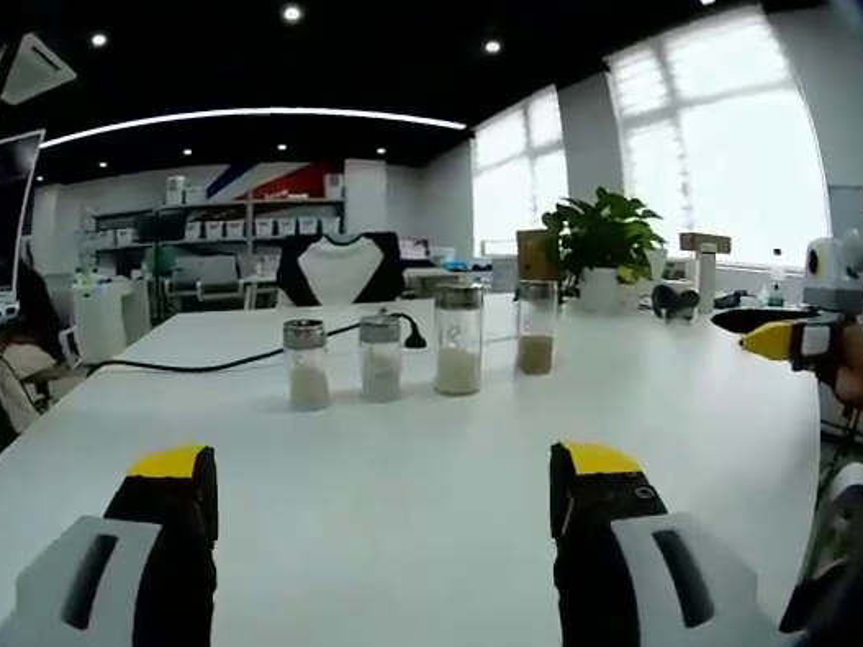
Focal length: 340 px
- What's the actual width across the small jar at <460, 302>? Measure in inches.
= 2.0
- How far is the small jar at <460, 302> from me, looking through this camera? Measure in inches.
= 14.0
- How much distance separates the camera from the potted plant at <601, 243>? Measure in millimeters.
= 830
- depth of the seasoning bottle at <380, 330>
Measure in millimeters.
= 349
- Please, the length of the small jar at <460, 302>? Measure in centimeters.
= 12.0
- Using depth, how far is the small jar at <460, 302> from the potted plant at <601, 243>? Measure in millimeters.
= 731
